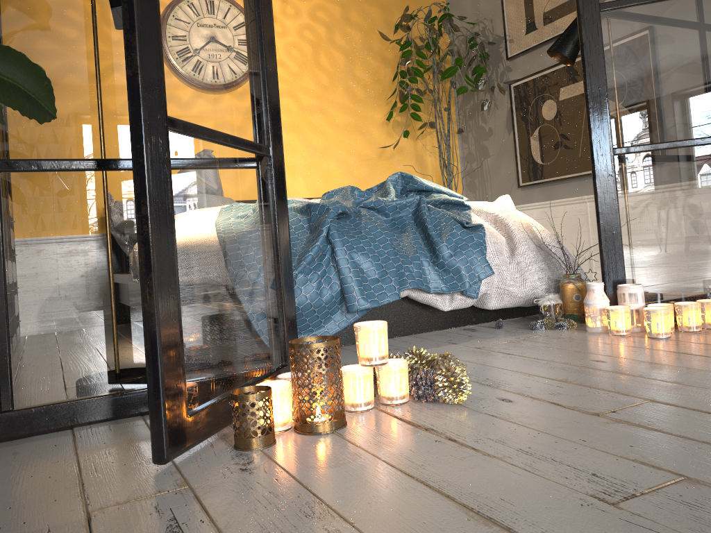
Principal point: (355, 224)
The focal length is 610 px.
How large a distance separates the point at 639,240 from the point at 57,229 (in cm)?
196

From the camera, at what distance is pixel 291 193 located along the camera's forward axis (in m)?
4.61

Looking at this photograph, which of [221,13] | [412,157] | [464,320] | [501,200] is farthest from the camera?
[412,157]

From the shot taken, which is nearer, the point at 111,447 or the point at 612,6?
the point at 111,447

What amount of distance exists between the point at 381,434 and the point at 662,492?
0.53 meters

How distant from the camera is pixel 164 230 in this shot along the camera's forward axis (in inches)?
46.4

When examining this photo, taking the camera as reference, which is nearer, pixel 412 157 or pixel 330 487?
pixel 330 487

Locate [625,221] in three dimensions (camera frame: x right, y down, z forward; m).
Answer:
(1.02, -0.01, 2.31)

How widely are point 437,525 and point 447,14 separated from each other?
412cm

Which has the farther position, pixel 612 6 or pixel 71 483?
pixel 612 6

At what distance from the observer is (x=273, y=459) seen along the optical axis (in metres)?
1.14

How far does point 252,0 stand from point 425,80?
11.8 feet

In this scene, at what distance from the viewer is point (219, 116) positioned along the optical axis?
1442 mm

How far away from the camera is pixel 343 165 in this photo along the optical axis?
4.82 m

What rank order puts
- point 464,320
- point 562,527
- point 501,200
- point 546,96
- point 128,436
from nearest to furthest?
point 562,527 → point 128,436 → point 464,320 → point 501,200 → point 546,96

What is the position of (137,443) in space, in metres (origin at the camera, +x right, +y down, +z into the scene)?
(-0.46, 0.46, 1.30)

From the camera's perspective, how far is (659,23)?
2.28 metres

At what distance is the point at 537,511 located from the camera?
832 millimetres

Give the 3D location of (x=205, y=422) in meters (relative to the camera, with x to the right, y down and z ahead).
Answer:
(-0.31, 0.41, 1.26)

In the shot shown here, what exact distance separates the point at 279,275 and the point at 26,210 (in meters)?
0.64

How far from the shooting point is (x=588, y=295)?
2244mm

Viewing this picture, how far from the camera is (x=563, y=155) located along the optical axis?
4.28 m

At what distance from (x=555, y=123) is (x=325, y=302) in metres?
2.79
